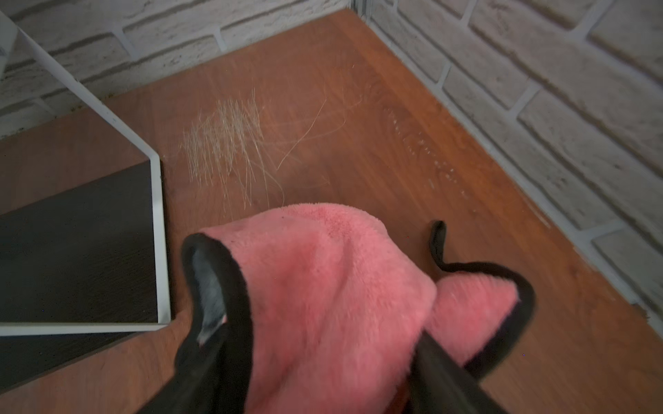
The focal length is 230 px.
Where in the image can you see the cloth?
[322, 286]

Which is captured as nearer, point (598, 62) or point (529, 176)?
point (598, 62)

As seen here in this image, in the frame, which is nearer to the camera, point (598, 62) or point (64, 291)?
point (598, 62)

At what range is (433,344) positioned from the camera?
7.5 cm

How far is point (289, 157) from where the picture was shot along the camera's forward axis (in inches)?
12.49

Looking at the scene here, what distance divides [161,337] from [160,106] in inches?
13.35

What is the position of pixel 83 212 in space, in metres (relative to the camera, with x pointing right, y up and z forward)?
(-0.307, -0.009, 0.299)

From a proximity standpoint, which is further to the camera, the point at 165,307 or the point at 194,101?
the point at 194,101

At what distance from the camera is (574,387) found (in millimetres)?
195

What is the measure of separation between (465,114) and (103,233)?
0.51 m

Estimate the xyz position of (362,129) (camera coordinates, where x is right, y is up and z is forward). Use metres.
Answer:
(0.057, 0.099, 0.330)

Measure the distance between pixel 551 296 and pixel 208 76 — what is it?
553 millimetres

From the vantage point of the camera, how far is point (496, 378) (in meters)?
0.06

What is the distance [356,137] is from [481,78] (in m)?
0.18

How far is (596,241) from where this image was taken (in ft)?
0.84

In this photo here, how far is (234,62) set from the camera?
422 mm

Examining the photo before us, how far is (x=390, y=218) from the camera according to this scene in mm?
269

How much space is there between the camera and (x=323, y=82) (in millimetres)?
381
